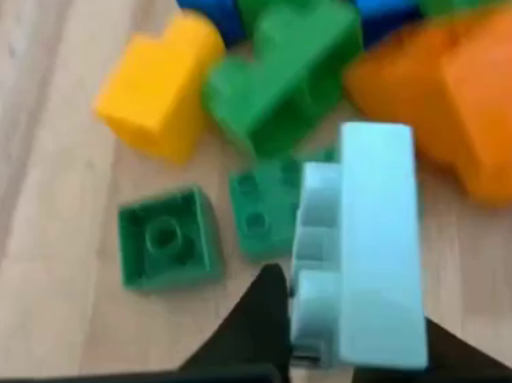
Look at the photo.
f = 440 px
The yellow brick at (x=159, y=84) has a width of 37 mm.
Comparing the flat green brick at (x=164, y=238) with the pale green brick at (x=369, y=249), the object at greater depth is the flat green brick.
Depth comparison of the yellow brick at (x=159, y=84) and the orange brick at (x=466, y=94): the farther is the yellow brick.
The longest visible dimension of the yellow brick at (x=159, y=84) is 60 mm.
